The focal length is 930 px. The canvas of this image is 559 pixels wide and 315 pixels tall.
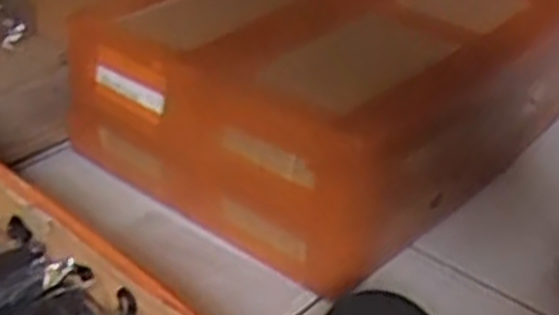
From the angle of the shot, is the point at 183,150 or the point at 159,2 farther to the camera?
the point at 159,2

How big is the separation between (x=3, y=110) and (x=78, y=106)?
14.9 cm

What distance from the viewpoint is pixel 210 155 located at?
3.098 ft

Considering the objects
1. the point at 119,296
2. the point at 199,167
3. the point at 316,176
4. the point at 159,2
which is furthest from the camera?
the point at 159,2

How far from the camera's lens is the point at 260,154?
3.027 ft

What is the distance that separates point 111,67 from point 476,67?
390 mm

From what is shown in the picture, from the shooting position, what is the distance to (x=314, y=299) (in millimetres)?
947

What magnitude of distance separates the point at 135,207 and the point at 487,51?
428 mm

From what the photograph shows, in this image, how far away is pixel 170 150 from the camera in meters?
0.977

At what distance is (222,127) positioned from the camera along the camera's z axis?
37.11 inches

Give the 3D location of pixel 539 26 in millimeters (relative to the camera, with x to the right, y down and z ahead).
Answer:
(304, -155, 1115)

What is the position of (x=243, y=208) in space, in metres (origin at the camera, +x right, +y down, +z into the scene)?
(-0.037, 0.052, 0.944)

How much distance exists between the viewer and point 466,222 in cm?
110.6

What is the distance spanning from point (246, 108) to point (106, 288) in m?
0.299

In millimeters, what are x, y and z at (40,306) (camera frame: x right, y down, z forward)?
(-185, 116, 714)

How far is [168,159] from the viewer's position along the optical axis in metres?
0.983

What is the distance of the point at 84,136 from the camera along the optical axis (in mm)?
1052

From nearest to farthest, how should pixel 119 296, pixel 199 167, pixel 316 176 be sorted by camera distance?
1. pixel 119 296
2. pixel 316 176
3. pixel 199 167

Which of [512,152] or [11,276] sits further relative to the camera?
[512,152]

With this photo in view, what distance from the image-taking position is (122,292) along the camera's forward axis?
2.322ft

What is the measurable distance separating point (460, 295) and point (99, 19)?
490 mm

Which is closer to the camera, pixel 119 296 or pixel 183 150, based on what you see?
pixel 119 296
